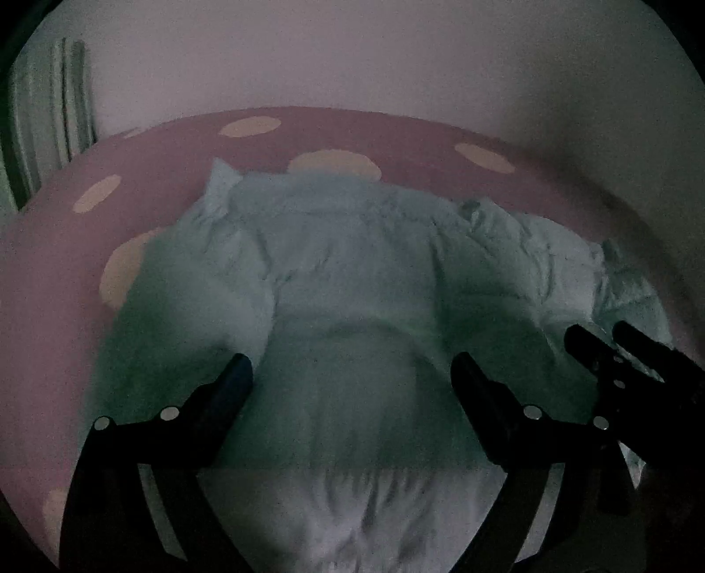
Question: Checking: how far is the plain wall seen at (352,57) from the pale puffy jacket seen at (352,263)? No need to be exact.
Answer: The pale puffy jacket seen at (352,263) lies at a distance from the plain wall seen at (352,57) of about 48 cm.

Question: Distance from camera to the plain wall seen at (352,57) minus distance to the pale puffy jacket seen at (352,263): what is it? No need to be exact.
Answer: Behind the pale puffy jacket seen at (352,263), at a greater camera distance, sits the plain wall seen at (352,57), by 21 cm.

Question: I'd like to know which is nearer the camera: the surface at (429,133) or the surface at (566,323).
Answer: Of the surface at (429,133) and the surface at (566,323), nearest the camera position is the surface at (566,323).

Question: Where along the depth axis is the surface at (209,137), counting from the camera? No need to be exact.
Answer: From where the picture was taken, the surface at (209,137) is about 37 cm away.

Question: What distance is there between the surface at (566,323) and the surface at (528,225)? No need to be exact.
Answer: Going straight from the surface at (566,323) to the surface at (528,225) covers 11 cm.

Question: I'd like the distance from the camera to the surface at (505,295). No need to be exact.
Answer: The surface at (505,295) lies at roughly 17 cm from the camera.

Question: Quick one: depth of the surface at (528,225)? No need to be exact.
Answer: The camera sees the surface at (528,225) at a depth of 22 cm.

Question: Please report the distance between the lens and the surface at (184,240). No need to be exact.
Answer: From the look of it, the surface at (184,240) is 18 cm from the camera.

